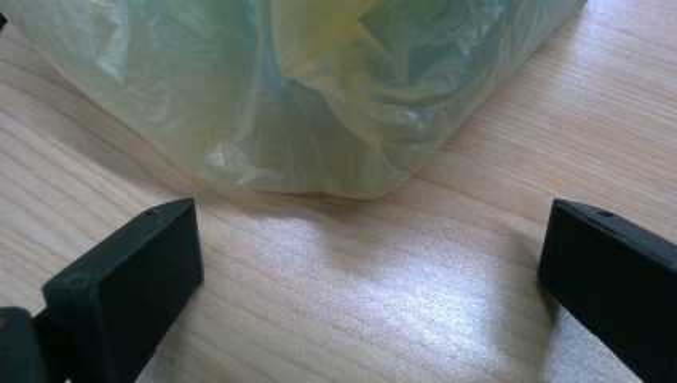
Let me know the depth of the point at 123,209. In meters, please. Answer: That's 0.110 meters.
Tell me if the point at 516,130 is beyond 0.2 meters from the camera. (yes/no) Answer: No
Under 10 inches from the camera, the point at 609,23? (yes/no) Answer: Yes
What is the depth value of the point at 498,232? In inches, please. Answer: I'd estimate 4.2 inches.
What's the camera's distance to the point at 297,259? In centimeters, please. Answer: It's 10.3 centimeters away.
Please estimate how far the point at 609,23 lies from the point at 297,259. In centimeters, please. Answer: About 16.2 centimeters.
